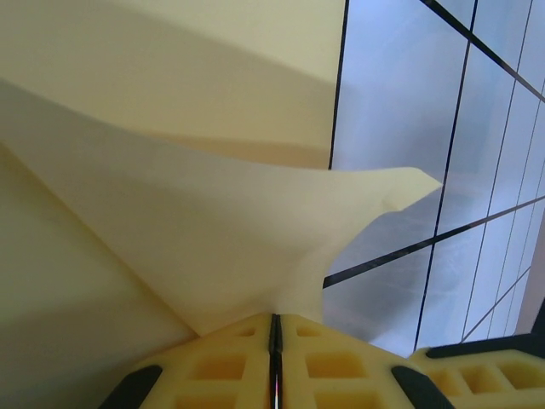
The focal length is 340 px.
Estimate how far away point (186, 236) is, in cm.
7.0
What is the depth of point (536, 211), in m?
0.41
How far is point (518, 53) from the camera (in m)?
0.22
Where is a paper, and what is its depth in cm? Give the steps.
Pixel: (232, 239)
Opposite edges: (182, 319), (216, 156)
Span in pixels = sqrt((216 - 182)^2 + (319 - 156)^2) = 167 px
True span ≈ 3.7 cm
Depth = focal length * true span / span in pixels = 340 * 3.7 / 167 = 7.5 cm
